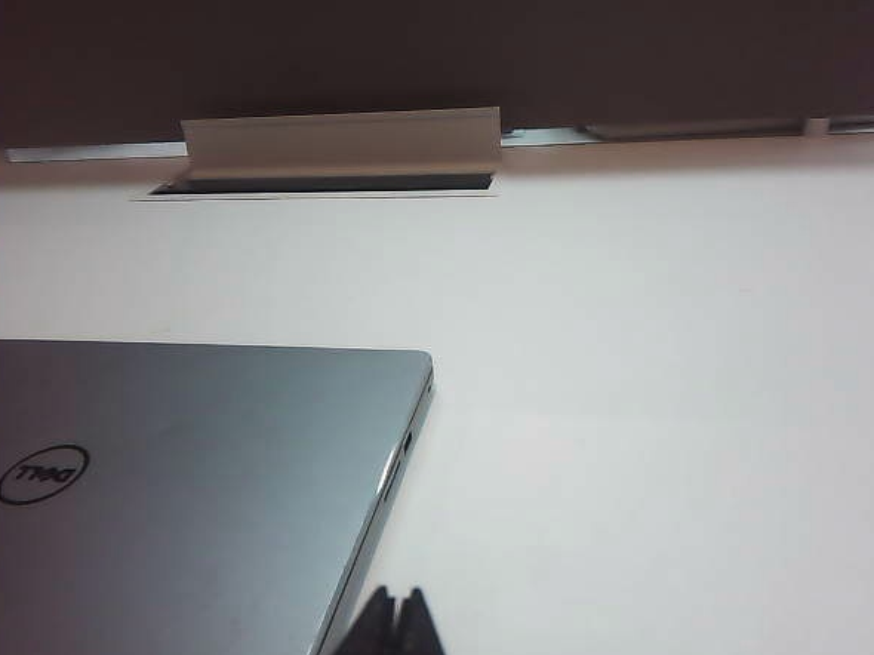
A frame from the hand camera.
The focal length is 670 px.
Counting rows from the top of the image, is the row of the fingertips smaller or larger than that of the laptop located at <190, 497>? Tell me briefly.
The row number is larger for the fingertips.
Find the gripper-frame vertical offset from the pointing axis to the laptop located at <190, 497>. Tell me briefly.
You'd move 12.2 cm down.
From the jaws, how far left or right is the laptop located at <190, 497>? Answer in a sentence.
Laterally, the laptop located at <190, 497> lies away from the gripper tips by 11.1 cm left.
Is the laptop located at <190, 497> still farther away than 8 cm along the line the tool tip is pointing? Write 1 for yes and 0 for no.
1
